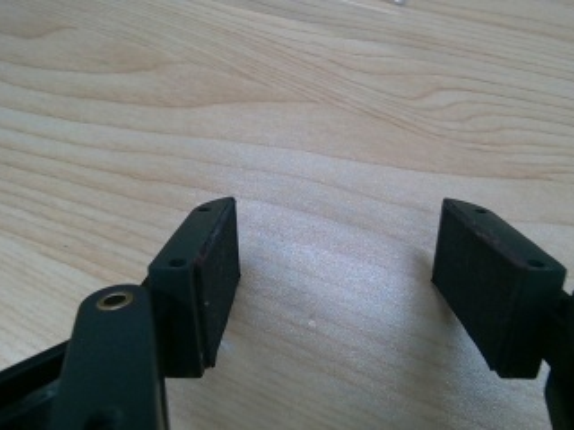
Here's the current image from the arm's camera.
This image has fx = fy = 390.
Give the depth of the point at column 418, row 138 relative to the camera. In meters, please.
0.136 m

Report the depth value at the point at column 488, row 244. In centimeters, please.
7.4 cm

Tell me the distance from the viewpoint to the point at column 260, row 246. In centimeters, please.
11.9 cm

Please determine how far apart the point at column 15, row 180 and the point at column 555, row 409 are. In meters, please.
0.158 m

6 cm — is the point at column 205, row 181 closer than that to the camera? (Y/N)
N

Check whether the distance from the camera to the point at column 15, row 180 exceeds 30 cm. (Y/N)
N

